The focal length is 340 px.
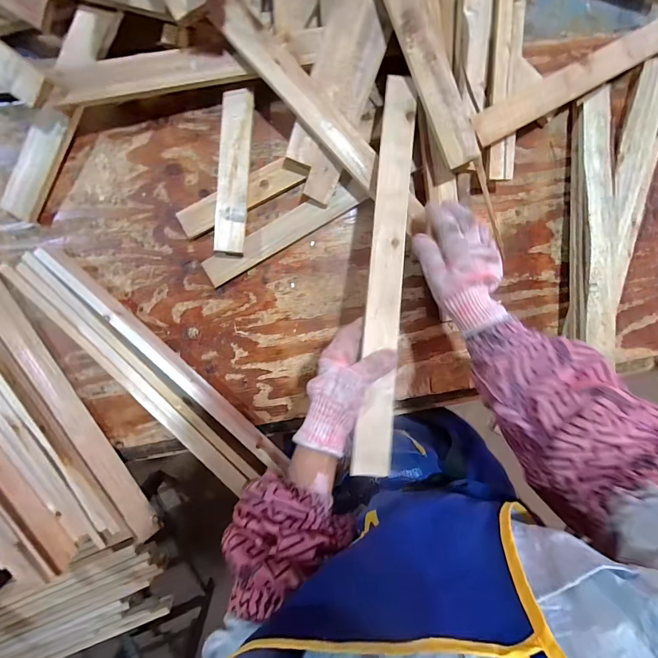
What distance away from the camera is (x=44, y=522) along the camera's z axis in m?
0.481

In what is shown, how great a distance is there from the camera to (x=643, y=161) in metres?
0.493

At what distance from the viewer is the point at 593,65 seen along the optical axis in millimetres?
457

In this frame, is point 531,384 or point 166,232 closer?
point 531,384

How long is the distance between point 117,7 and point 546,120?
57.5 centimetres

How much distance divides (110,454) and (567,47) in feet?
2.952

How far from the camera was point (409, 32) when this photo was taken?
1.334 feet

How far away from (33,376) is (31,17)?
0.452 meters

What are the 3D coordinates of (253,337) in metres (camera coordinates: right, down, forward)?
(-0.115, 0.013, 0.523)

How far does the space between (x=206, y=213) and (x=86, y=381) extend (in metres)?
0.310

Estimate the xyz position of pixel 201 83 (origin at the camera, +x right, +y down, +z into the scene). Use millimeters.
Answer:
(-163, -315, 438)

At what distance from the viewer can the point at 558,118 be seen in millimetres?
512

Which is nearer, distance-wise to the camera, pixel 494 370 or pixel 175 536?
pixel 494 370

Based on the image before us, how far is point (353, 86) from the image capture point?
0.445 meters

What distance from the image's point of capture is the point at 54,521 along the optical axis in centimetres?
49.1

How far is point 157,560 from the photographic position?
780mm

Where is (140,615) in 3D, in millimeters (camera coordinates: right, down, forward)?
(-439, 669, 797)

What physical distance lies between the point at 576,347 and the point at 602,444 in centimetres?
9.4

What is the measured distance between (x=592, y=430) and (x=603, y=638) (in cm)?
17.6

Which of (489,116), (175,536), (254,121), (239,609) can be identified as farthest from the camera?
(175,536)

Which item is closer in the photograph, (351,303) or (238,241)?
(238,241)

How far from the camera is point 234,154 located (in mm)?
463

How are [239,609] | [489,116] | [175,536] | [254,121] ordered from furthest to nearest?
[175,536] > [254,121] > [489,116] > [239,609]
